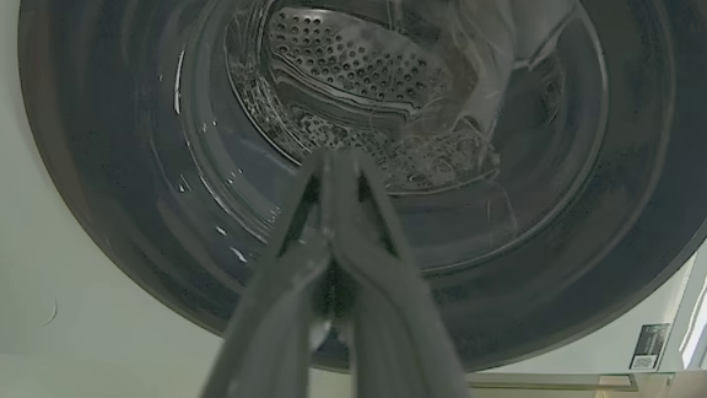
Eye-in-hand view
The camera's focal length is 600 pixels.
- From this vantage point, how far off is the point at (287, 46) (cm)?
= 42.1
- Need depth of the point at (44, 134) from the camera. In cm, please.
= 39.0
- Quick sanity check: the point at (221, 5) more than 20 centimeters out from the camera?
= yes
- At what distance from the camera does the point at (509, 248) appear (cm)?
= 47.8
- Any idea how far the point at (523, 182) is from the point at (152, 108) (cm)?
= 27.1
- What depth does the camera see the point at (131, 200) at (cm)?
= 43.4
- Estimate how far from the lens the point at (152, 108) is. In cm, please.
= 40.5
